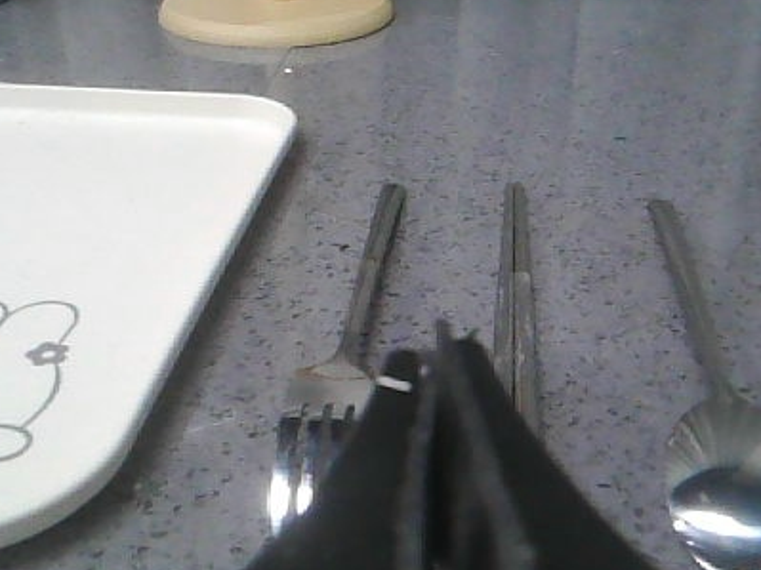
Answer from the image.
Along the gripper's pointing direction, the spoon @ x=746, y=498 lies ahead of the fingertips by 86 mm.
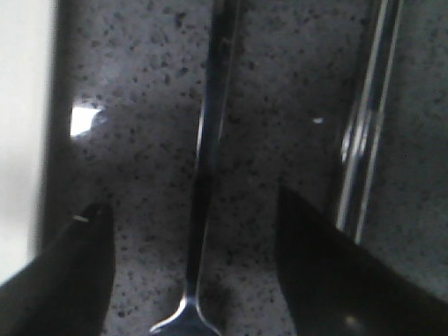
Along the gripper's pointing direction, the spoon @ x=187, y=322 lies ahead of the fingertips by 15 mm.
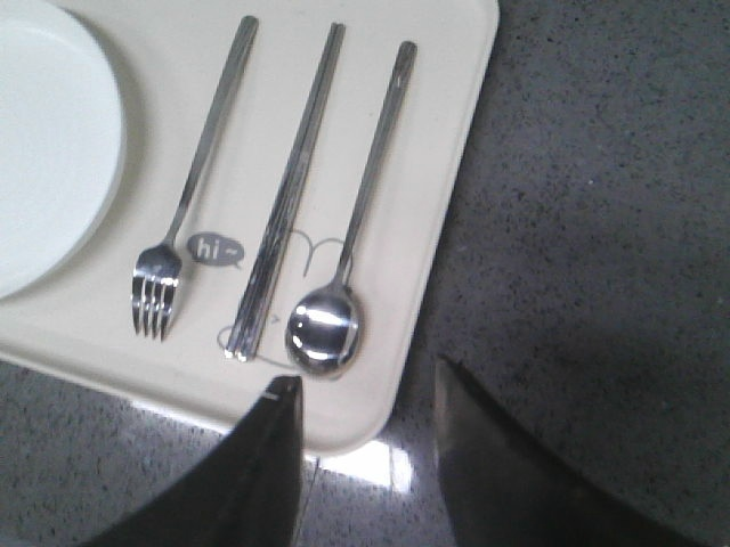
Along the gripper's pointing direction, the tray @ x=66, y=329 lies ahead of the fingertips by 171 mm.
